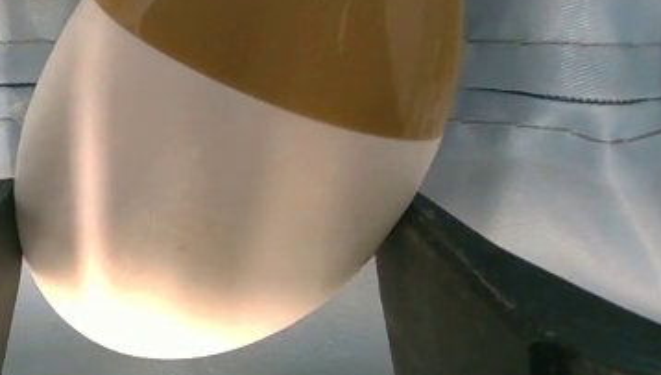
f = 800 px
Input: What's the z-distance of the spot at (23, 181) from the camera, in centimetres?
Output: In this image, the depth of the spot at (23, 181) is roughly 12.0cm.
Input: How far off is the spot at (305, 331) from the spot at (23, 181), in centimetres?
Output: The distance of the spot at (23, 181) from the spot at (305, 331) is about 6.7cm.
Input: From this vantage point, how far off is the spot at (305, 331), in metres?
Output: The distance between the lens and the spot at (305, 331) is 0.164m.
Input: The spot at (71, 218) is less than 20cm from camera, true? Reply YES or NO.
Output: YES.
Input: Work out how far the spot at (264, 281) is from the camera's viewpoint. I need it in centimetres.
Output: Seen from the camera, the spot at (264, 281) lies at a depth of 11.6cm.
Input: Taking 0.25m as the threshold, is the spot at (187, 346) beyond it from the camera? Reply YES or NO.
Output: NO.
